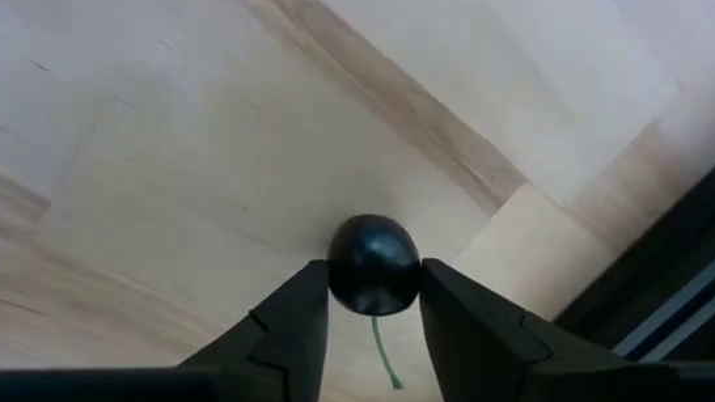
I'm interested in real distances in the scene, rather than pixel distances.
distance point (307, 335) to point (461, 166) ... 0.067 metres
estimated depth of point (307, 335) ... 0.073 metres
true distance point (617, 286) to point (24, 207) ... 0.170 metres
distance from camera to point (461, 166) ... 0.118 metres
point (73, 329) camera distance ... 0.116 metres
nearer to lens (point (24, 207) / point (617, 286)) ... Point (24, 207)
